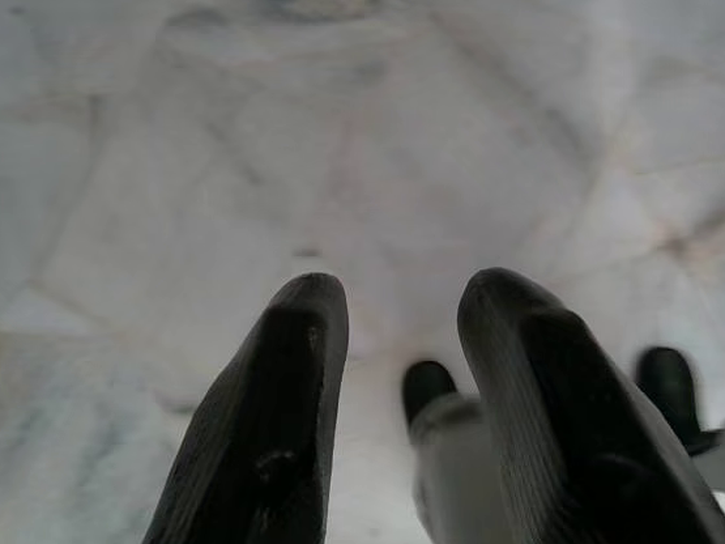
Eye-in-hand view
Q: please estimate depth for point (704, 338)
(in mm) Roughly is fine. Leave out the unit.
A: 640
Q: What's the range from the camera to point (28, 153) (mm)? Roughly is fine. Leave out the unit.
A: 825
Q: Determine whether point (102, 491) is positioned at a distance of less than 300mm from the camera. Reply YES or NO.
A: NO
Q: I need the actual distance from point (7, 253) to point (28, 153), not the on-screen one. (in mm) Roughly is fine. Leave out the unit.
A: 159
